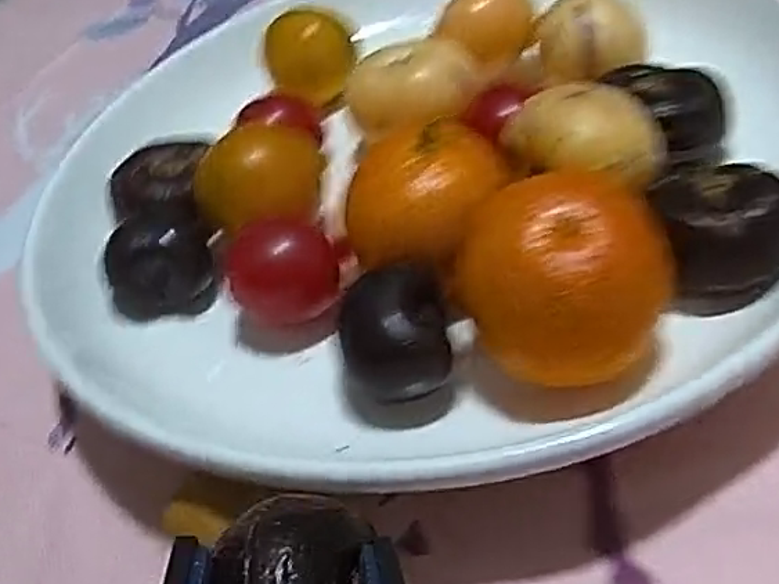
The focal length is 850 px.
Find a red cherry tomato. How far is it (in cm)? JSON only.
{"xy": [284, 276], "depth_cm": 21.4}
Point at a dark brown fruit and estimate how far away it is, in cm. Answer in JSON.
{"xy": [731, 220], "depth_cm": 17.4}
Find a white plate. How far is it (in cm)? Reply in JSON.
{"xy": [193, 388], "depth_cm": 22.6}
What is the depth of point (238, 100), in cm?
32.2
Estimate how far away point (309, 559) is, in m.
0.110
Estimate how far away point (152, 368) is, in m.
0.231
